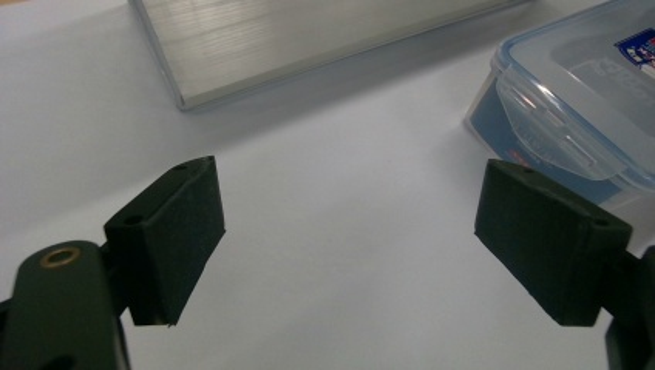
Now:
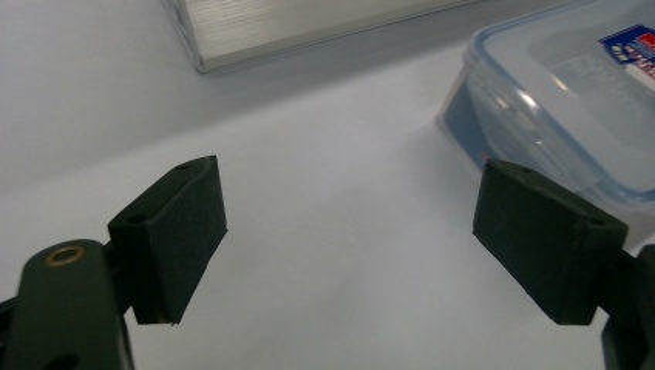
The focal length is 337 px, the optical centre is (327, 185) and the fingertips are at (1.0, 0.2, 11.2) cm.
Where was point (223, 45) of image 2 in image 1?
[204, 82]
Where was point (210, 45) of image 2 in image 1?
[191, 84]
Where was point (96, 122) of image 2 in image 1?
[83, 164]
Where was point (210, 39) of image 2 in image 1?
[191, 77]
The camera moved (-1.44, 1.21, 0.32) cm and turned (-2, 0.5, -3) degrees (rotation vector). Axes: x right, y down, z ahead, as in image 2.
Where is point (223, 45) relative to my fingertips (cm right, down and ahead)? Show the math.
In image 1: (204, 82)
Lens distortion: small
Corrected for the turn = (204, 82) rotated by (2, -0.5, 3) degrees = (205, 62)
Disparity in x = 205 - 223 = -18 px
Pixels from centre = 205 - 327 = -122 px
Depth = (focal length * move right - pixels from centre * move ahead) / disparity = (337 * (-1.44) - (-122) * 0.32) / (-18) = (-485.28 - (-39.04)) / (-18) = -446.24 / (-18) = 24.8 cm
Right of the camera ≈ -7.8 cm
Down from the camera ≈ -10.4 cm
From the fingertips = (right, down, depth) - fingertips = (-7.8, -10.4, 24.8) - (1.0, 0.2, 11.2) = (-8.8, -10.6, 13.6) cm
Would the fingertips close on that exact spot? no
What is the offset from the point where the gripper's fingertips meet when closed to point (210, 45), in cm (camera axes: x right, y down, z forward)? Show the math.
In image 1: (191, 84)
Lens distortion: small
Corrected for the turn = (191, 84) rotated by (2, -0.5, 3) degrees = (192, 63)
Disparity in x = 192 - 210 = -18 px
Pixels from centre = 192 - 327 = -135 px
Depth = (focal length * move right - pixels from centre * move ahead) / disparity = (337 * (-1.44) - (-135) * 0.32) / (-18) = (-485.28 - (-43.2)) / (-18) = -442.08 / (-18) = 24.6 cm
Right of the camera = (x - centre x) * depth / focal length = (210 - 327) * 24.6 / 337 = -8.5 cm
Down from the camera = (y - centre y) * depth / focal length = (45 - 185) * 24.6 / 337 = -10.2 cm
From the fingertips = (right, down, depth) - fingertips = (-8.5, -10.2, 24.6) - (1.0, 0.2, 11.2) = (-9.5, -10.4, 13.4) cm
Would the fingertips close on that exact spot? no
